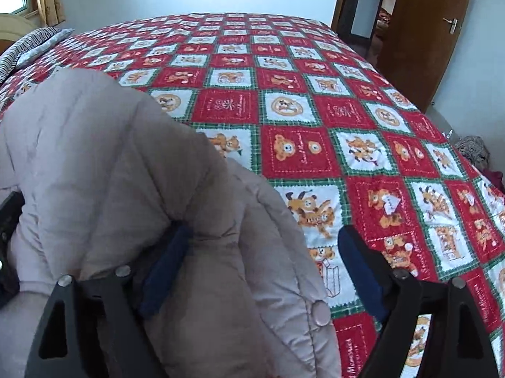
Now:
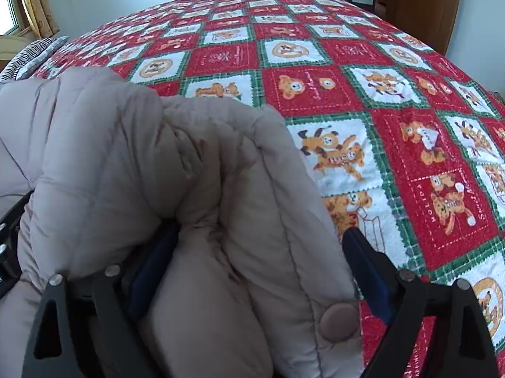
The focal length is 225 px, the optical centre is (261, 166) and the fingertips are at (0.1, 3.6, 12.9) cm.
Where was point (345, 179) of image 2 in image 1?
[317, 236]
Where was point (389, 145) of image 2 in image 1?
[356, 210]
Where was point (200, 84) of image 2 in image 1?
[206, 132]
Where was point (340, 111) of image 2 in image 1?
[321, 176]
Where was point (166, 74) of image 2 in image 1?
[175, 114]
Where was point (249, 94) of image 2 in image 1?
[248, 150]
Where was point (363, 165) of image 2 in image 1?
[332, 226]
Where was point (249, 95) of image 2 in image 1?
[248, 152]
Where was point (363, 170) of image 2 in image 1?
[331, 230]
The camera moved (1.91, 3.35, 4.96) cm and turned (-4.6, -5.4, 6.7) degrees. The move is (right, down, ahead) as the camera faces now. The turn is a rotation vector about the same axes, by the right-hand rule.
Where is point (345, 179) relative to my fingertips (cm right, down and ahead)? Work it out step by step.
In image 1: (317, 236)
Lens distortion: too large to triangulate
Depth ≈ 14.7 cm
Right of the camera ≈ 5.8 cm
Down from the camera ≈ 0.9 cm
Offset = (right, down, depth) - fingertips = (5.8, 0.9, 14.7) - (0.1, 3.6, 12.9) = (5.7, -2.7, 1.8) cm
Between the fingers? no
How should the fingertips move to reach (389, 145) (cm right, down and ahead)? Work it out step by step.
In image 1: (356, 210)
Lens distortion: too large to triangulate
Depth ≈ 16.3 cm
Right of the camera ≈ 10.5 cm
Down from the camera ≈ -1.8 cm
Offset = (right, down, depth) - fingertips = (10.5, -1.8, 16.3) - (0.1, 3.6, 12.9) = (10.4, -5.4, 3.4) cm
Between the fingers? no
